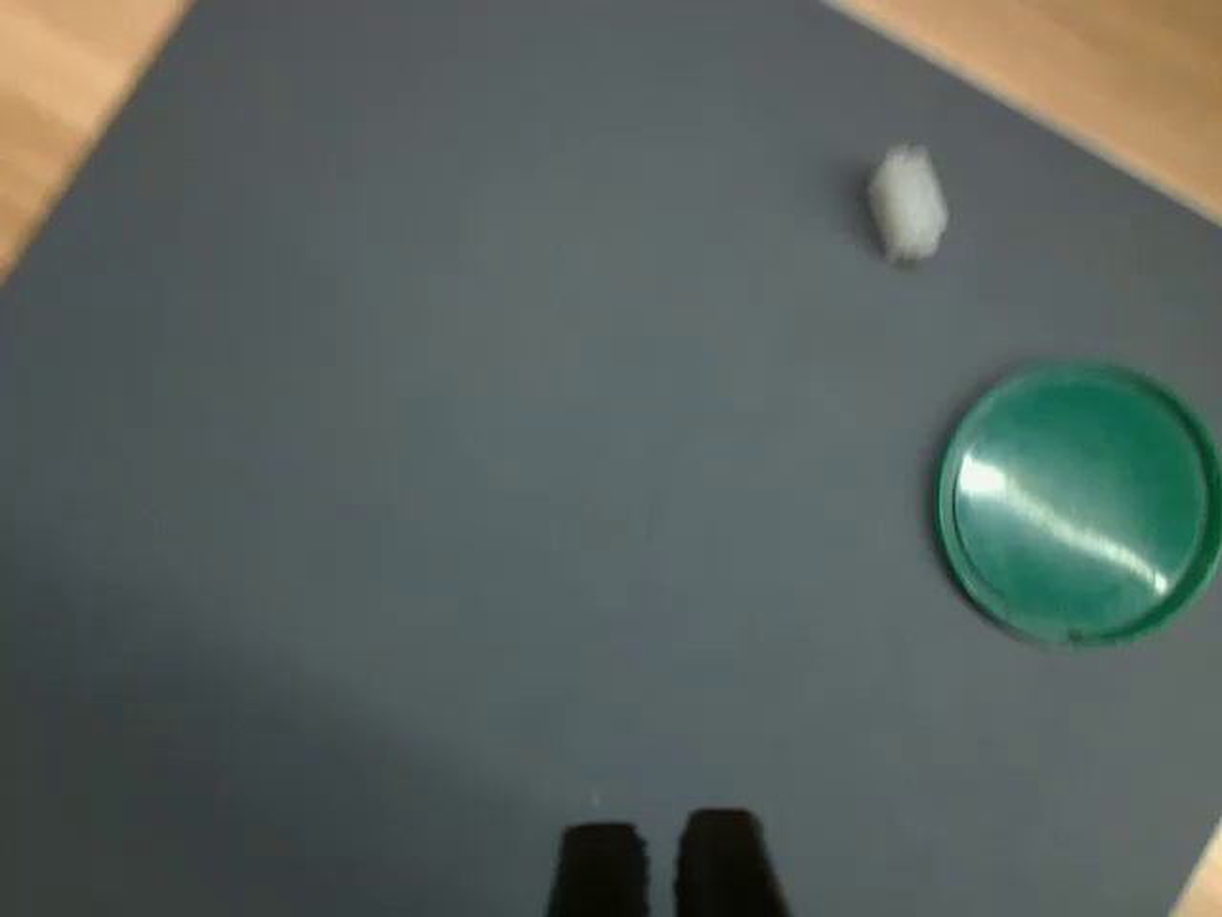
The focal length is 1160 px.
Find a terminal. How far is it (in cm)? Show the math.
Pixel: (905, 201)
Endpoints: (889, 150), (925, 259)
Size in the image = √((925 − 889)² + (259 − 150)²) = 115 px
Actual size ≈ 3.5 cm
Depth = focal length × actual size ÷ size in the image = 1160 × 3.5 ÷ 115 = 35.3 cm
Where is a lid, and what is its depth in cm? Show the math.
Pixel: (1081, 501)
Endpoints: (1078, 362), (1078, 642)
Size in the image = 642 − 362 = 280 px
Actual size ≈ 8.6 cm
Depth = focal length × actual size ÷ size in the image = 1160 × 8.6 ÷ 280 = 35.6 cm
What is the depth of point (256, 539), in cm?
34.4
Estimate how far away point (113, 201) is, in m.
0.35
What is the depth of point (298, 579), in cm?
34.3
